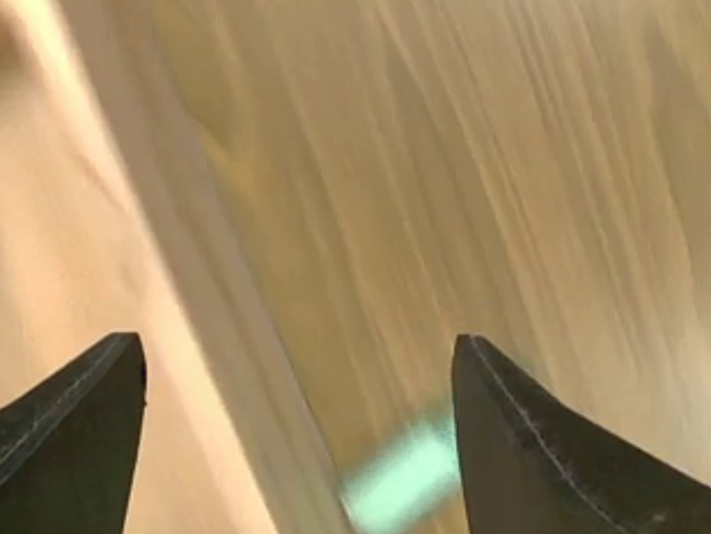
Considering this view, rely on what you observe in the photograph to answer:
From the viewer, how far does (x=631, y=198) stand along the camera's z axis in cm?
28.9

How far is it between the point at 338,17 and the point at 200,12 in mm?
55

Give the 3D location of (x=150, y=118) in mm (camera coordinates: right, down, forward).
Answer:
(-73, -53, 318)

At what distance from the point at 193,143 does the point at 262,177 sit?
3.0 cm

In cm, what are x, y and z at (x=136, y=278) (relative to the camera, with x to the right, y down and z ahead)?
(-7.3, 0.4, 29.9)

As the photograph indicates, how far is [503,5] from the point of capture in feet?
0.95

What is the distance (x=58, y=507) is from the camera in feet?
0.34

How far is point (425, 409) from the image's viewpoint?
32.9 centimetres

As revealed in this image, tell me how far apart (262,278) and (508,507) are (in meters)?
0.24

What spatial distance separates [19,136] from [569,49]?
0.22m

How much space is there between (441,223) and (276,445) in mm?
97

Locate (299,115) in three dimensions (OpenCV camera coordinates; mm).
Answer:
(-20, -55, 323)

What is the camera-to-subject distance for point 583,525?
0.07 meters

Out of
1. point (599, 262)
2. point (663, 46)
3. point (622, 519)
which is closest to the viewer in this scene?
point (622, 519)

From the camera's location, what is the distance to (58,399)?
111 mm

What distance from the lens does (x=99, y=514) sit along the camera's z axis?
0.12 metres

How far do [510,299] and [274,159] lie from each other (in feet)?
0.33

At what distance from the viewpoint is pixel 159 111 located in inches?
12.75

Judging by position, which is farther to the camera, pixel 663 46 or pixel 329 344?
pixel 329 344

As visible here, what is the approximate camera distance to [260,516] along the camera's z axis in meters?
0.30

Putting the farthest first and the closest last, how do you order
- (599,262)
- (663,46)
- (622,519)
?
(599,262)
(663,46)
(622,519)

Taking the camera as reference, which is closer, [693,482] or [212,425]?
[693,482]

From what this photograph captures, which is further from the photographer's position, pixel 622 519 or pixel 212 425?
pixel 212 425
